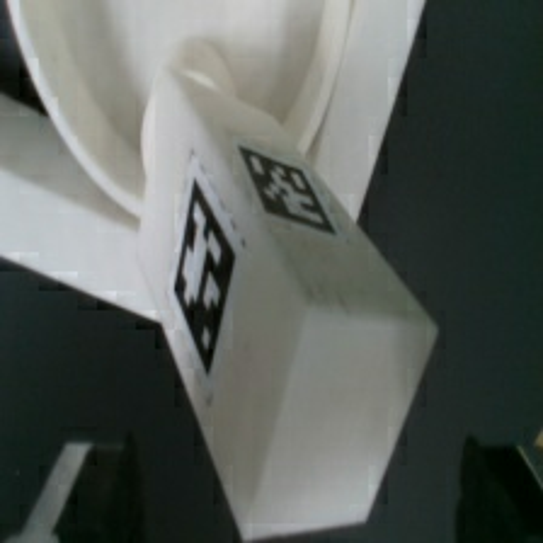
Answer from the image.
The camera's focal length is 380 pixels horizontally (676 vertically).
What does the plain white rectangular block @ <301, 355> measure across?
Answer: 56 millimeters
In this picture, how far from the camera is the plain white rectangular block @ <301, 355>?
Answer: 70 millimeters
